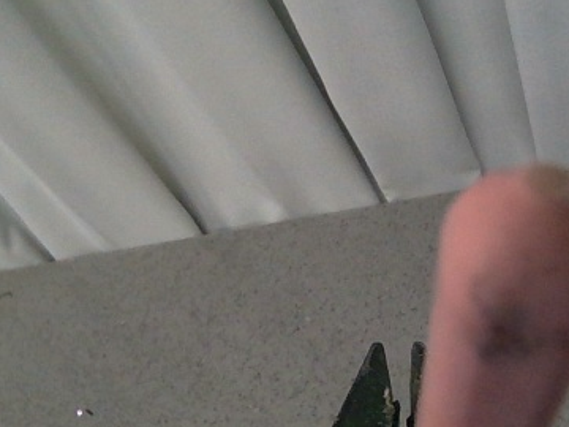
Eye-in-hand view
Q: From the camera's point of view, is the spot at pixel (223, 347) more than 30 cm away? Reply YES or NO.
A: YES
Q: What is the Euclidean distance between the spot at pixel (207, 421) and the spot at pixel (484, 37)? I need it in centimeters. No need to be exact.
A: 32
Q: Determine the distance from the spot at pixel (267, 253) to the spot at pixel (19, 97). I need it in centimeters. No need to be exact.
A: 23
